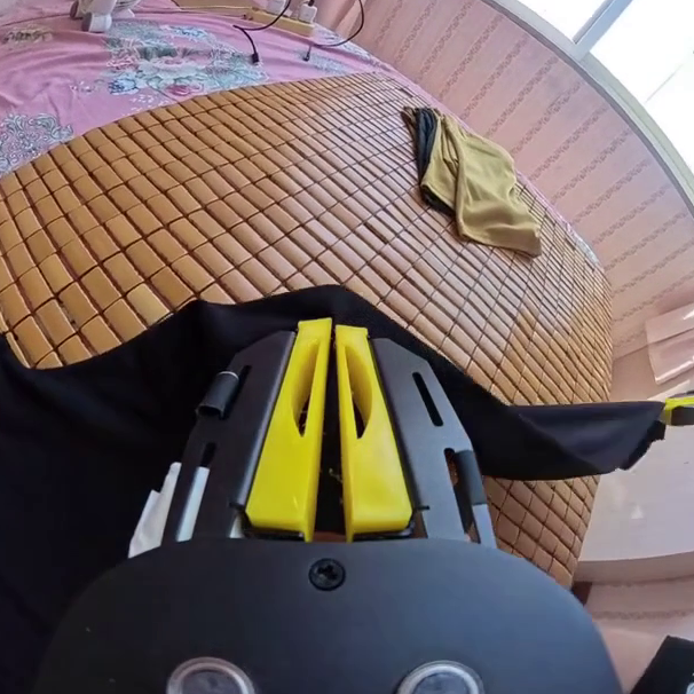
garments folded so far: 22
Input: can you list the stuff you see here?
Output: a black and yellow gripper, black fabric, a brown tiled mat, an olive-yellow garment, a pink floral sheet, cables, patterned pink wallpaper and a window.
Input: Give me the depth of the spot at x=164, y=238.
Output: 0.256 meters.
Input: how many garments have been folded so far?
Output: 22 garments
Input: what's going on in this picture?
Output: a gripper with yellow fingers is over some black fabric on a bed covered with a tiled brown mat, with folded clothing further back.
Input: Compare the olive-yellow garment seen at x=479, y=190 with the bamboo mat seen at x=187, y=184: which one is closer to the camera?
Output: The bamboo mat.
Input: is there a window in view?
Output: yes, at the top right
